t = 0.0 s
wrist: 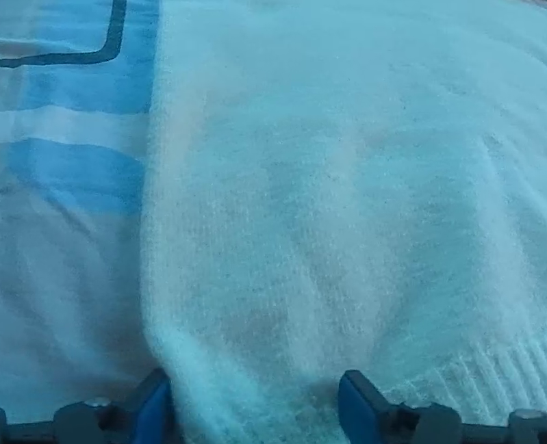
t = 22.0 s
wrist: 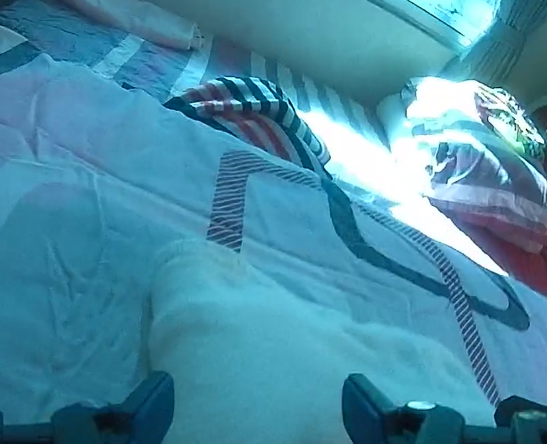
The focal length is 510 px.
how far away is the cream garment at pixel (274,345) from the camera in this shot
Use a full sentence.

The z-distance from the camera to the cream garment at pixel (274,345) is 0.220 m.

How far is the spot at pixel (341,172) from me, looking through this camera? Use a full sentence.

Measured from the camera, the spot at pixel (341,172) is 1.292 m away.

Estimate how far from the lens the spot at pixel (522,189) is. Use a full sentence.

The spot at pixel (522,189) sits 1.435 m from the camera.

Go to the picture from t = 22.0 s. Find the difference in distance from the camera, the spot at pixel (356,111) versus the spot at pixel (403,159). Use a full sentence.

Taking the spot at pixel (403,159) as the reference, the spot at pixel (356,111) is farther away by 0.287 m.

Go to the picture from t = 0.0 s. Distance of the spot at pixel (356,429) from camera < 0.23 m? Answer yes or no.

Yes.

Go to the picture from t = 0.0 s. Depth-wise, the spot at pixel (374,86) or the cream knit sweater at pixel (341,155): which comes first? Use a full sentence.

Weighing the spot at pixel (374,86) against the cream knit sweater at pixel (341,155) for camera distance, the nearer is the cream knit sweater at pixel (341,155).

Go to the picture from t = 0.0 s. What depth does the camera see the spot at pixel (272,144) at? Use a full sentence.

The camera sees the spot at pixel (272,144) at a depth of 0.219 m.

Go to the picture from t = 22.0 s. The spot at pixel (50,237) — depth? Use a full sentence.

The estimated depth of the spot at pixel (50,237) from the camera is 0.264 m.

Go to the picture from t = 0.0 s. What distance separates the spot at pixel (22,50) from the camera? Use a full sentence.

From where the picture was taken, the spot at pixel (22,50) is about 0.245 m away.

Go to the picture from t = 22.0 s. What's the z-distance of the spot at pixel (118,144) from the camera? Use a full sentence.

Along the camera's viewing axis, the spot at pixel (118,144) is 0.375 m out.

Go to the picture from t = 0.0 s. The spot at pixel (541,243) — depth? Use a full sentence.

The depth of the spot at pixel (541,243) is 0.207 m.

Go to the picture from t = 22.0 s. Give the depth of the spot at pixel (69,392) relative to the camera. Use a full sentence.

The estimated depth of the spot at pixel (69,392) from the camera is 0.198 m.

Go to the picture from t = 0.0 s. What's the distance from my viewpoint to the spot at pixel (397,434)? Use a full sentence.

The spot at pixel (397,434) sits 0.104 m from the camera.

